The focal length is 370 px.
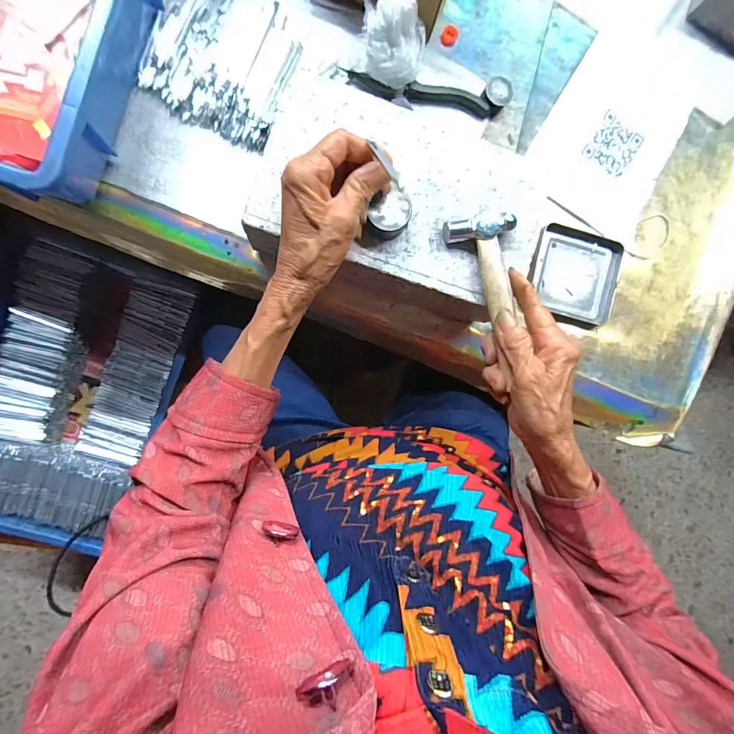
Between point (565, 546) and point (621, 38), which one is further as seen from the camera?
point (621, 38)

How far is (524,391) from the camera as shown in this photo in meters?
0.282

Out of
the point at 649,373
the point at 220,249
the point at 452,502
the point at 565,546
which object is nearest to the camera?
the point at 452,502

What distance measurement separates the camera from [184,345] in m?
0.583

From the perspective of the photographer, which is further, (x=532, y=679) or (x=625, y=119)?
(x=625, y=119)

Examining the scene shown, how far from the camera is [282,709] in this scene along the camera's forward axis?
162mm

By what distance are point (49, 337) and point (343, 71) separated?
0.560m

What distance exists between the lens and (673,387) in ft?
1.424

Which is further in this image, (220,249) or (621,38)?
(621,38)

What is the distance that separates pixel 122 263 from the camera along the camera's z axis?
57.8 centimetres

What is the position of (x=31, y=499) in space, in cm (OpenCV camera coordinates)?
(-49.5, 19.5, 54.9)

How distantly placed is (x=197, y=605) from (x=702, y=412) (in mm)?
1369

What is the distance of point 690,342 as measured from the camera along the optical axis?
43.9 cm

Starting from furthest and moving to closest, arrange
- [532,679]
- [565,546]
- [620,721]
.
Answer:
[565,546], [532,679], [620,721]

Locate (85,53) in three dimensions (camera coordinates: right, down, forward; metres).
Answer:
(-0.218, -0.243, 0.288)

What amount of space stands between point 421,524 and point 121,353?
0.524m

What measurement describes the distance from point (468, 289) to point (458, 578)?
22.4 cm

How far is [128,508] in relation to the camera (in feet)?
0.896

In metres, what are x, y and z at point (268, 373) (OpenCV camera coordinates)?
(-0.077, 0.005, 0.289)

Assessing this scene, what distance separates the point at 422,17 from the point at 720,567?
1.491m

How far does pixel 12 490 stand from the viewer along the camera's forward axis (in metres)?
0.547

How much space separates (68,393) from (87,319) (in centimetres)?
12.3

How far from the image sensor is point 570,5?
43.8cm
